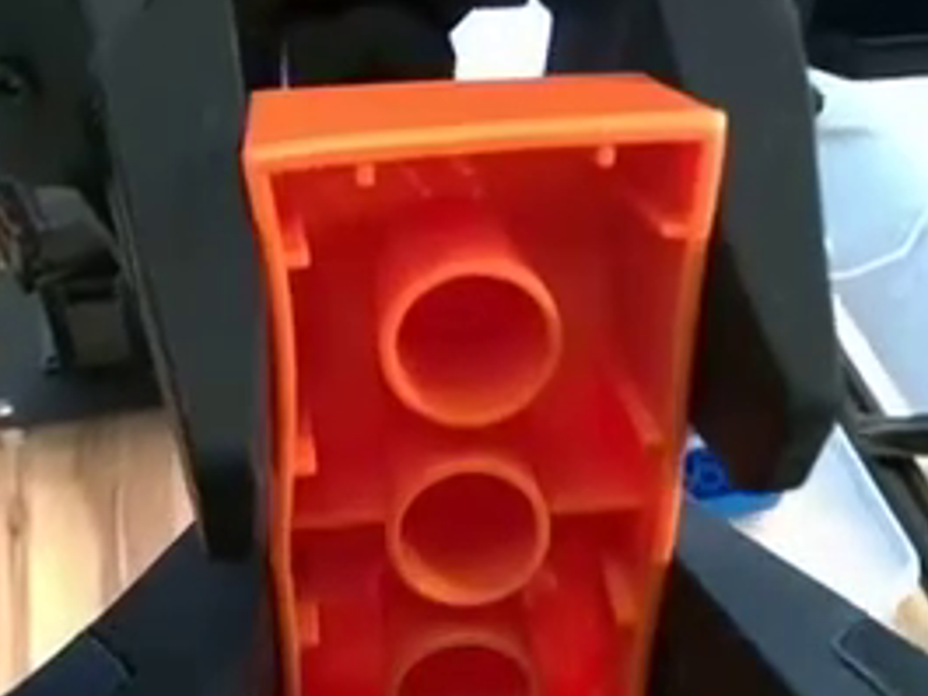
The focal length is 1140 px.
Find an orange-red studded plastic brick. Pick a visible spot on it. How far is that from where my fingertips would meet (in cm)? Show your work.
Where the fingertips would meet: pixel (439, 532), depth ≈ 10.9 cm
Orange-red studded plastic brick: pixel (485, 211), depth ≈ 8.0 cm
Forward = object depth − fingertip depth = 8.0 − 10.9 = -2.9 cm
Right of the fingertips ≈ 0.0 cm
Down from the fingertips ≈ -2.7 cm
Straight-line distance = √(forward² + right² + down²) = √((-2.9)² + 0.0² + (-2.7)²) = 4.0 cm
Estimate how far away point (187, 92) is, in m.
0.091
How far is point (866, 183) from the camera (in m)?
2.028
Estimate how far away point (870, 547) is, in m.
0.526
